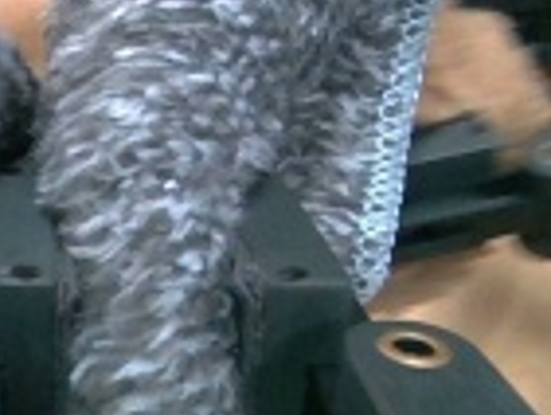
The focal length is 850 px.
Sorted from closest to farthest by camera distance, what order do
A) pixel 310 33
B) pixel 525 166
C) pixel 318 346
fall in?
pixel 318 346 → pixel 310 33 → pixel 525 166

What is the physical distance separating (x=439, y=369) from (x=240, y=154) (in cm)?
3.2

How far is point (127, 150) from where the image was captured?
8.8cm

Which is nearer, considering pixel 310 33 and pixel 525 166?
pixel 310 33

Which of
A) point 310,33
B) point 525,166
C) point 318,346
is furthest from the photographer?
point 525,166

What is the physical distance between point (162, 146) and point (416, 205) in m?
0.08

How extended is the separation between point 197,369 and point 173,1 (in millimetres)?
40

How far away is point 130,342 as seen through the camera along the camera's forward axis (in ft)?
0.26

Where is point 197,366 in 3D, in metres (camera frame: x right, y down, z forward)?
(-0.008, 0.015, 0.082)

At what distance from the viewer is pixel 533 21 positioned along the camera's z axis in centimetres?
17.9

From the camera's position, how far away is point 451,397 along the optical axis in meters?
0.07

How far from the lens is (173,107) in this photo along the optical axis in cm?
9.1

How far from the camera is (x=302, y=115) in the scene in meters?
0.12

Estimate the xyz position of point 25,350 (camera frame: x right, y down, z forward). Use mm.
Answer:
(-24, 14, 78)

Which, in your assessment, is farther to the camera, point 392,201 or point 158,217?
point 392,201

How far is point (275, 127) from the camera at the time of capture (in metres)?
0.10

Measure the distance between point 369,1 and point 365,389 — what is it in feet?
0.22

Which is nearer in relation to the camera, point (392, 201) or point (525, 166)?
point (392, 201)

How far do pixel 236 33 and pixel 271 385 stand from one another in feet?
0.13

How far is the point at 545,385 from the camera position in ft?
0.81

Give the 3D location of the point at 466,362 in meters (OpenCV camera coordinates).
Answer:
(0.016, 0.014, 0.080)

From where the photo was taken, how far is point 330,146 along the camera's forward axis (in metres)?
0.12
